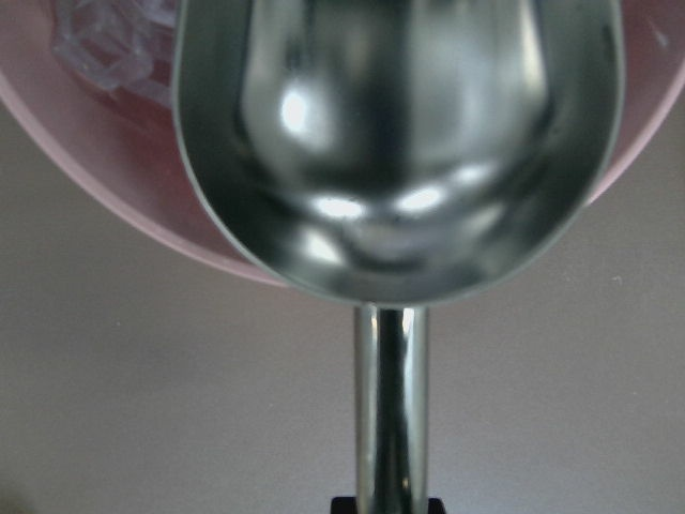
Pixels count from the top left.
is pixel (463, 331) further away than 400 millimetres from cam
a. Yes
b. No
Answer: b.
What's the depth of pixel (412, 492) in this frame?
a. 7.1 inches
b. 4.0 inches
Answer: b.
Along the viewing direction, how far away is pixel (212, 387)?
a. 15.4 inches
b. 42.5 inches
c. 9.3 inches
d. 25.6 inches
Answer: c.
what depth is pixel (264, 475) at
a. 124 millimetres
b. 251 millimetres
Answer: b.
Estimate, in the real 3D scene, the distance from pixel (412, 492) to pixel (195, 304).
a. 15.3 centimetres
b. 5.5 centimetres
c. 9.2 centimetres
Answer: a.
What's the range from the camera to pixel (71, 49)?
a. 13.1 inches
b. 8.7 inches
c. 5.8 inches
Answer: c.
